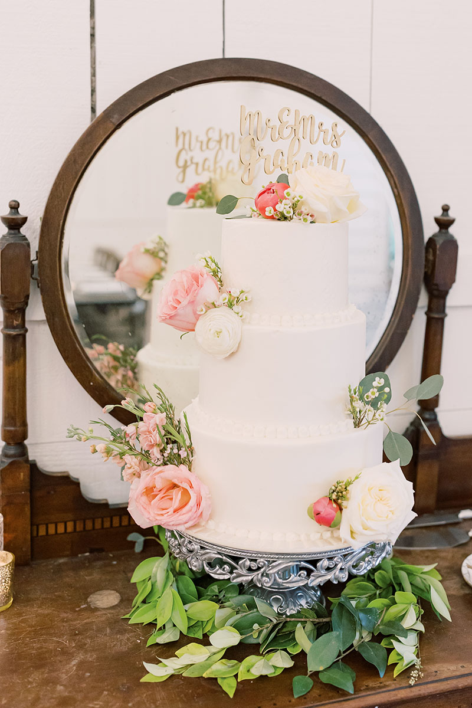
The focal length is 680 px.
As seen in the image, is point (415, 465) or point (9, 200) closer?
point (9, 200)

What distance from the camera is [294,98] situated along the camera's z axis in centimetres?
130

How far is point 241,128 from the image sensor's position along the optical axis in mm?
1137

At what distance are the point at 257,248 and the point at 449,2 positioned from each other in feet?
2.84

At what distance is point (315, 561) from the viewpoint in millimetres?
1068

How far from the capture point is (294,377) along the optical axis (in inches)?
38.3

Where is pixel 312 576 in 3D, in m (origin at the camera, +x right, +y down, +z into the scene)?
(0.11, 0.32, 0.99)

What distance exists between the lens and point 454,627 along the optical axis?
111 centimetres

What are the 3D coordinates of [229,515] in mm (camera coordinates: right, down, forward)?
(-10, 236, 998)

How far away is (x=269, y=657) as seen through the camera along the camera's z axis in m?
0.98

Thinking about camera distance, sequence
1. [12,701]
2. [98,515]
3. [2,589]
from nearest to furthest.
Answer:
1. [12,701]
2. [2,589]
3. [98,515]

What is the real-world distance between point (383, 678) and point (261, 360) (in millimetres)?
490

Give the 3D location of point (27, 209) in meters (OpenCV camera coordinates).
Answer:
(-0.38, -0.26, 1.24)

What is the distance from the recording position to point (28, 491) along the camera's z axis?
4.14ft

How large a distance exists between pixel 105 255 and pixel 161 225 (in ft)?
0.39

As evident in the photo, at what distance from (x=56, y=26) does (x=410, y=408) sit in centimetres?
106

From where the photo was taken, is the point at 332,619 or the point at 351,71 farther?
the point at 351,71

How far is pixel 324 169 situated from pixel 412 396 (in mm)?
361

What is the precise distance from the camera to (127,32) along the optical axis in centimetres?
124

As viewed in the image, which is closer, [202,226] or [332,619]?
[332,619]

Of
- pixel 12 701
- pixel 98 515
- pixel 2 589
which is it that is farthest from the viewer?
pixel 98 515

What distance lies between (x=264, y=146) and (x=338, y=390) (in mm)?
538

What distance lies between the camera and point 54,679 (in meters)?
0.96
